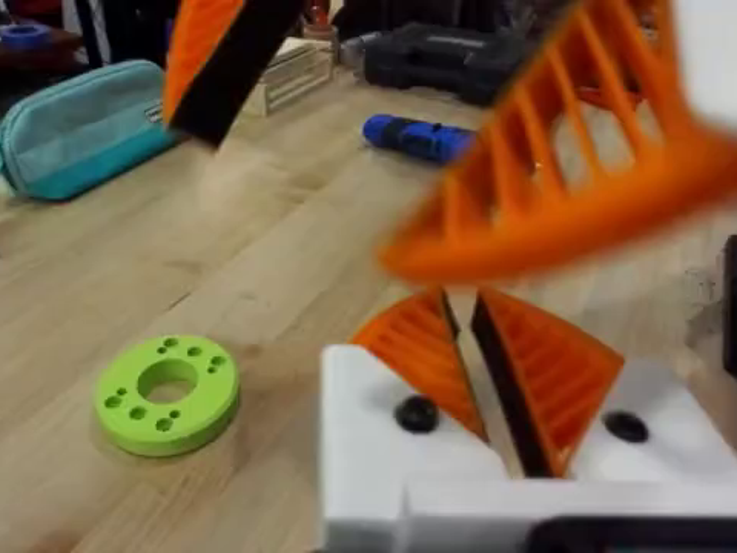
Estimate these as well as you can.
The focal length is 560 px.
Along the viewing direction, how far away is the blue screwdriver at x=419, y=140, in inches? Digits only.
25.7
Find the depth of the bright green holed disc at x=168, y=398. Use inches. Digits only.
14.1
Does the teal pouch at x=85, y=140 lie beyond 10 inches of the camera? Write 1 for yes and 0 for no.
1
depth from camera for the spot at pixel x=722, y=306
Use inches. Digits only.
18.9
